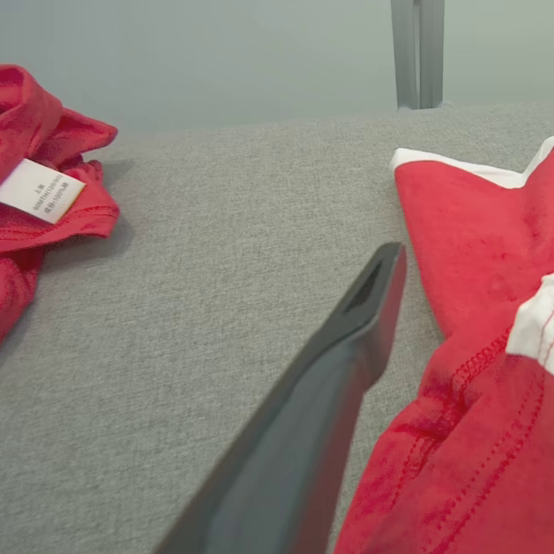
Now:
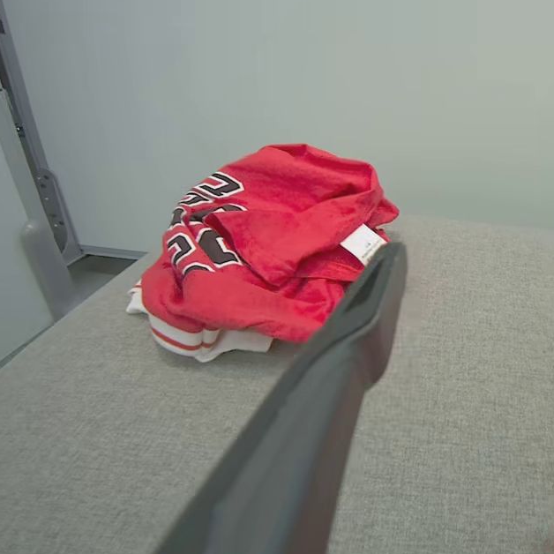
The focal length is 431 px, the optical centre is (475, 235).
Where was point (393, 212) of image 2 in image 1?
[100, 131]
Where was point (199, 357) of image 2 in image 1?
out of view
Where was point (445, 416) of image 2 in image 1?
[184, 404]
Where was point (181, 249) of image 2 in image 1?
out of view
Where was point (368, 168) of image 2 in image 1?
[17, 72]
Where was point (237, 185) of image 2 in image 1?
out of view
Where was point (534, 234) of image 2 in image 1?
[333, 123]
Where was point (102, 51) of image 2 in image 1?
out of view
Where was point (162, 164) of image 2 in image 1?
out of view
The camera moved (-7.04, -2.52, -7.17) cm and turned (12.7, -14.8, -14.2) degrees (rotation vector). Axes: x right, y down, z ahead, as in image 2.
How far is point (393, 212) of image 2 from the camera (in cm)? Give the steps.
Match in image 1: (100, 131)
Lens distortion: too large to triangulate
Depth by eye: about 40.9 cm
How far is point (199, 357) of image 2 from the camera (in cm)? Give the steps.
Match in image 1: out of view, so can't triangulate
Depth by eye: about 25.8 cm
